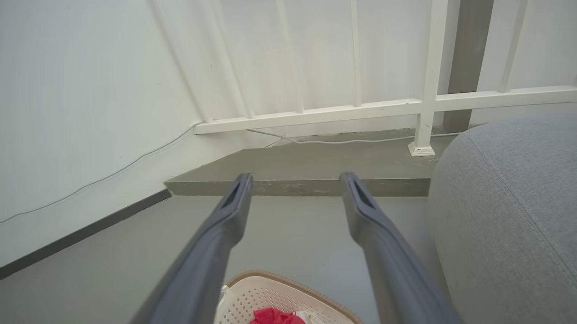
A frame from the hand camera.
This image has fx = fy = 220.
how far pixel x=148, y=230 from pixel x=108, y=128
[inches] Say it as you would aloud.
Answer:
sixteen inches
Give the depth of pixel x=438, y=247 relative to the camera. [inches] Say it as you would aloud.
Answer:
sixteen inches
Pixel x=115, y=222 — depth in inches? Say it as you would aloud.
Answer:
thirty-six inches
What's the depth of pixel x=448, y=46 in this frame in inches? Say it as you would aloud.
Answer:
twenty-nine inches
How far does pixel x=330, y=168 lie from the point of view of this shot in inches? Say it as you would aloud.
Answer:
thirty-one inches
